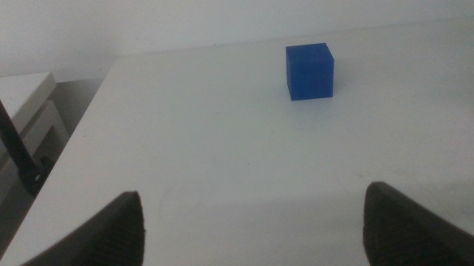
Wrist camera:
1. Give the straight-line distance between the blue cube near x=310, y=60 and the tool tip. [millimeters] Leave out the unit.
322
